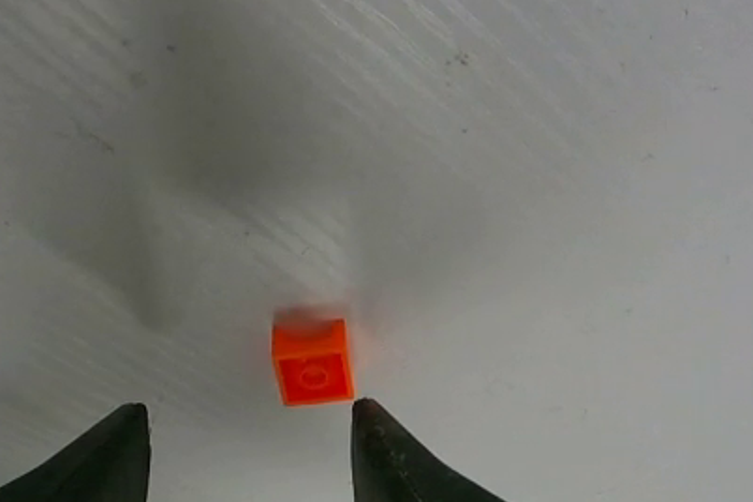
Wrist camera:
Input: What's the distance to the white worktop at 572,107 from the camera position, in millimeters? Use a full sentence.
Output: In this image, the depth of the white worktop at 572,107 is roughly 127mm.
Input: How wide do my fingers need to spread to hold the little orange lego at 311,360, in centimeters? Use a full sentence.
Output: Measured across, the little orange lego at 311,360 comes to 1.6cm.
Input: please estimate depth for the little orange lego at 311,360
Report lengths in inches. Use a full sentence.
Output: The distance from the camera to the little orange lego at 311,360 is 6.3in.
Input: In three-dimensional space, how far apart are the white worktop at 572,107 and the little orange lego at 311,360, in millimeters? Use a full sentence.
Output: The little orange lego at 311,360 lies at a distance from the white worktop at 572,107 of about 71mm.
